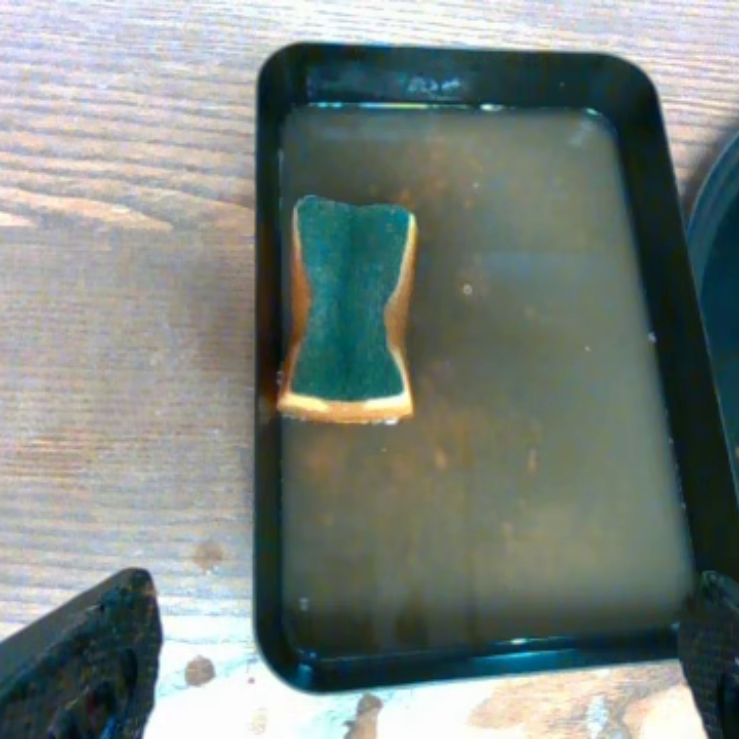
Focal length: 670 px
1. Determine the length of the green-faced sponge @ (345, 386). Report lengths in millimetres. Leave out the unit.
91
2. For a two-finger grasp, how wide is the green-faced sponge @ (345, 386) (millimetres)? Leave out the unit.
46
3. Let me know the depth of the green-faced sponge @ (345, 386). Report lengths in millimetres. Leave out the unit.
261
